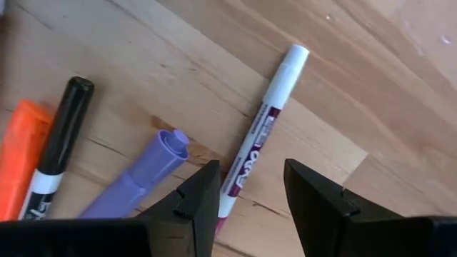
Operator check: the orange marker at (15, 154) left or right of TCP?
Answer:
left
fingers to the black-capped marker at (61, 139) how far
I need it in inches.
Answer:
around 3.4 inches
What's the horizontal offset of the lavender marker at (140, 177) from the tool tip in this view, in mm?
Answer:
50 millimeters left
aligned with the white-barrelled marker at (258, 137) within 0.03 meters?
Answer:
yes
